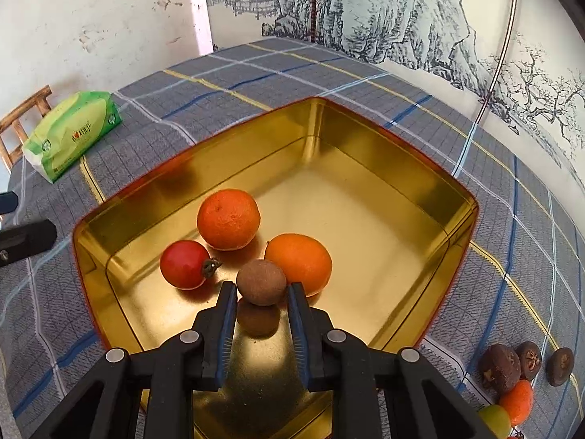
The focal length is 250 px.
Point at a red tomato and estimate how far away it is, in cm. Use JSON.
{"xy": [187, 265], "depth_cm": 13.6}
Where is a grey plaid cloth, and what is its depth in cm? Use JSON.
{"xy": [207, 87], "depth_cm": 32.9}
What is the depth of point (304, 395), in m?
0.11
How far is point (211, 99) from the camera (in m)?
0.30
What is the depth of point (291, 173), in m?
0.21
